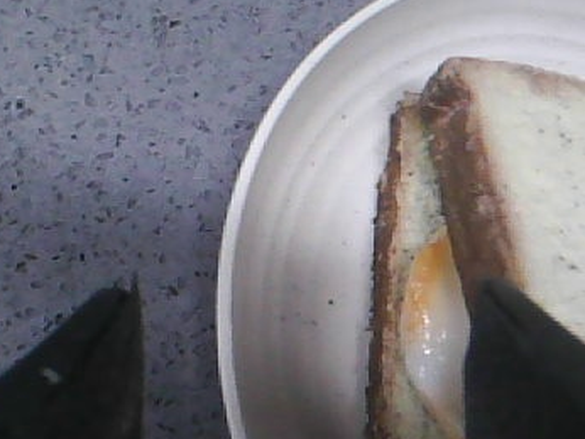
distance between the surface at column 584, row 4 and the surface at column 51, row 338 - 189 mm
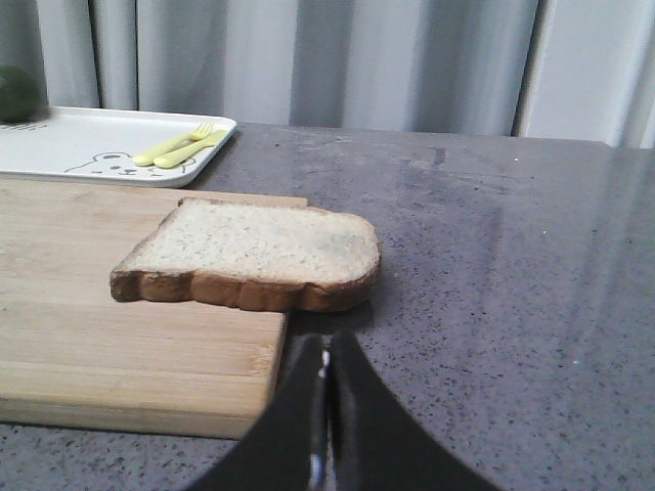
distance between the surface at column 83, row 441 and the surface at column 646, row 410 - 246 mm
